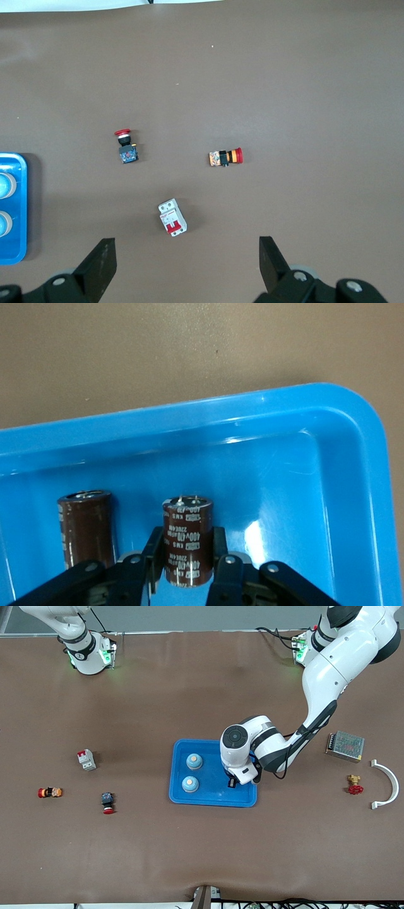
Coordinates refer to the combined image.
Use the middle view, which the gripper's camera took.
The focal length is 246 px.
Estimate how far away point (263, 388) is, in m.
0.159
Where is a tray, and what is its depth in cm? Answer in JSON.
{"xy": [353, 491], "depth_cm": 14.3}
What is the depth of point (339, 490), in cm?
15.2
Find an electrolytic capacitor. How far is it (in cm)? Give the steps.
Location: (188, 540)
Edges: (187, 496), (190, 587)
Size in pixels = √((190 − 187)² + (587 − 496)²) = 91 px
Real size ≈ 5.0 cm
Depth = focal length × real size / size in pixels = 246 × 5.0 / 91 = 13.5 cm
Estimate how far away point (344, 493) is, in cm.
14.8
